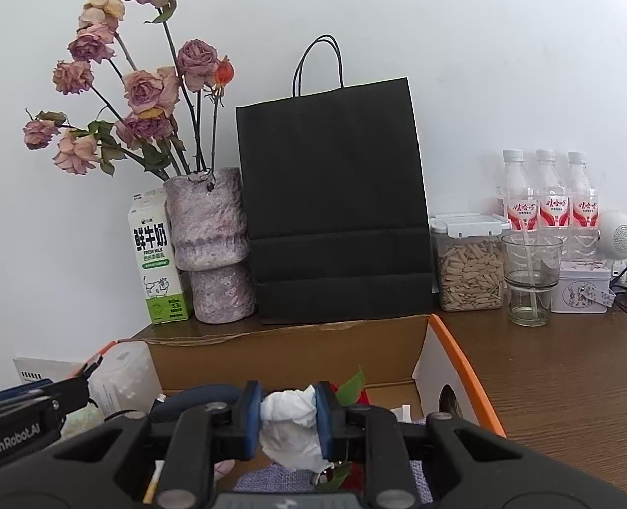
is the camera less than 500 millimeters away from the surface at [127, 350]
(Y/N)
Y.
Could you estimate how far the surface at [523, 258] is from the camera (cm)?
Somewhere near 44.6 centimeters.
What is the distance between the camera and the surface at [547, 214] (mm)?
Somewhere near 501 millimeters.
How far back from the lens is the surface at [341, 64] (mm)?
I'd say 528 millimeters.
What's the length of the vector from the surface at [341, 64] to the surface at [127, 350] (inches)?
19.5 inches or so.
